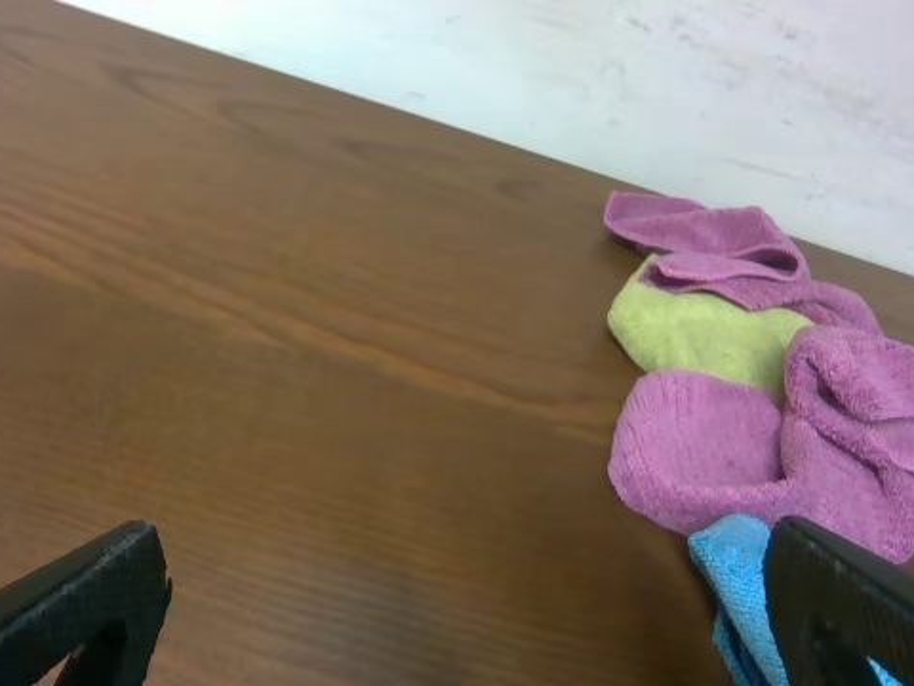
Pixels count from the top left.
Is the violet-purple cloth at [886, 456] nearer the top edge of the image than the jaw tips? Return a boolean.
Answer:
True.
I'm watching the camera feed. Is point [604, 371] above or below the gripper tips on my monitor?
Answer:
In the picture, point [604, 371] is above the gripper tips.
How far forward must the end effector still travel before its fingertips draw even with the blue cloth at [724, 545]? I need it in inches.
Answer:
Looks like 4.6 inches.
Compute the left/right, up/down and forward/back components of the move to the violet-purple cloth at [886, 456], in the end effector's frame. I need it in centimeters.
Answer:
You'd move 21.8 centimeters right, 11.2 centimeters down and 18.9 centimeters forward.
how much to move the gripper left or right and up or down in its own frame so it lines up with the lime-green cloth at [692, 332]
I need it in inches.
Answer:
In the tool frame, pointing the fingers straight at the lime-green cloth at [692, 332] calls for a shift of 5.7 inches right and 3.2 inches down.
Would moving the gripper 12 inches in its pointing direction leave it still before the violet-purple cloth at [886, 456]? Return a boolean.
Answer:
false
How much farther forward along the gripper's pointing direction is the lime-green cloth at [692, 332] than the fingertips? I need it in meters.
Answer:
Roughly 0.276 meters ahead of the tips.
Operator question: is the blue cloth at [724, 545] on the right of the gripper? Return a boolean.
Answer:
true
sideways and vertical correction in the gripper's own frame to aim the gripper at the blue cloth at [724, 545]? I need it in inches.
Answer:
To center the blue cloth at [724, 545] on the tool axis, the gripper moves 4.2 inches right and 4.1 inches down.
